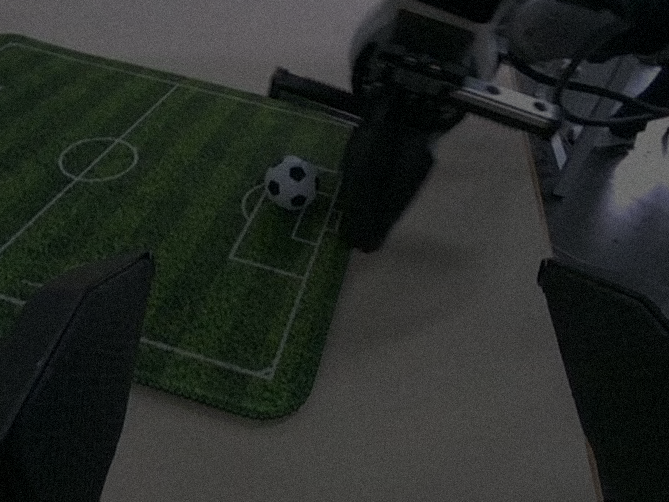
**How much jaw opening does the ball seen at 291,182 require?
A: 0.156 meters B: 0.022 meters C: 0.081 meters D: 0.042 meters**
B

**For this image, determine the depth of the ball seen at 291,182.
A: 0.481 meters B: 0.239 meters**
B

